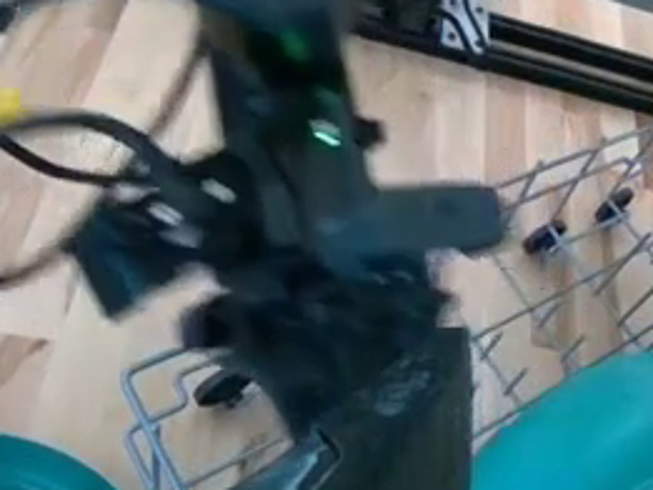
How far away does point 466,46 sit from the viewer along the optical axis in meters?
0.85

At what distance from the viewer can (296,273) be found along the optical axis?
0.29 m

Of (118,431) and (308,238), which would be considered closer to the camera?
(308,238)

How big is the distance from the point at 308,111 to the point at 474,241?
0.09 meters

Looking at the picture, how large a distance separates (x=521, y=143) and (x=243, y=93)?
547 mm

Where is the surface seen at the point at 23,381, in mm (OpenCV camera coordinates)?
(-195, 90, 591)

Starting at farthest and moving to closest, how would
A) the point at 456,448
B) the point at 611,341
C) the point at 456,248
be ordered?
the point at 611,341 > the point at 456,248 > the point at 456,448

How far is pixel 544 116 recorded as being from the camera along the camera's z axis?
2.744 feet

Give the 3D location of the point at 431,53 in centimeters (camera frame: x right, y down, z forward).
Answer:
(11.3, -20.3, 85.5)

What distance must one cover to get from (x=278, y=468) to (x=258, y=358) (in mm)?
253

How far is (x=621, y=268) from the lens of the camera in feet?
2.40

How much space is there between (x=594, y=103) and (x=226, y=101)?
0.64 meters

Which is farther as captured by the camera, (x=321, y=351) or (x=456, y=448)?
(x=321, y=351)

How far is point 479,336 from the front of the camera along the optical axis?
0.66 m

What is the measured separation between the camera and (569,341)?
0.68 m

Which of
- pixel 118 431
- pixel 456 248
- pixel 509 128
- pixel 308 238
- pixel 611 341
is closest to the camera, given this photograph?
pixel 456 248

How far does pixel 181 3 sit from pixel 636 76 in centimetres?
49.8

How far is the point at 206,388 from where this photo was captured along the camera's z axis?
589mm

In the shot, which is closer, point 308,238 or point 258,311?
point 308,238

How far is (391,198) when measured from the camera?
244mm

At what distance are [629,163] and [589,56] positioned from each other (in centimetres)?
16.1

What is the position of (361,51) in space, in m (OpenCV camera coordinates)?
(0.039, -0.198, 0.837)

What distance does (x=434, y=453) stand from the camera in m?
0.08
